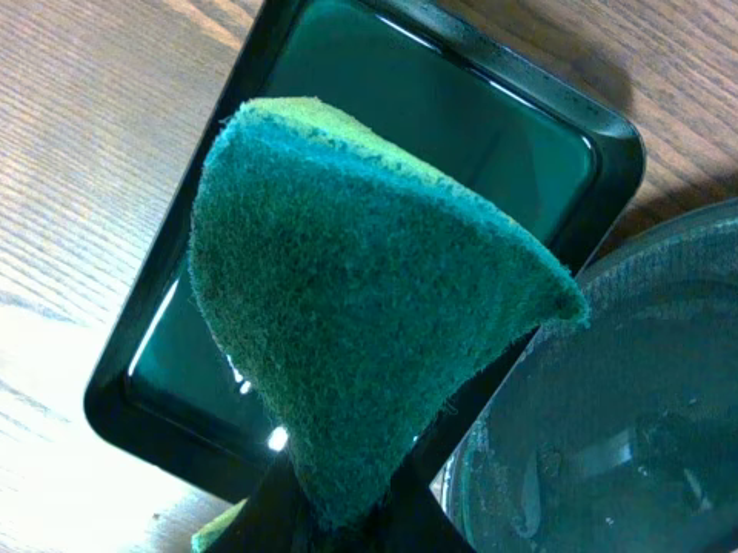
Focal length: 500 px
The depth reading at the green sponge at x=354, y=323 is 6 centimeters.
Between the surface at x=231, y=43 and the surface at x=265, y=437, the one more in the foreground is the surface at x=231, y=43.
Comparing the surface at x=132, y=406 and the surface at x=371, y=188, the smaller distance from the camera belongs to the surface at x=371, y=188.
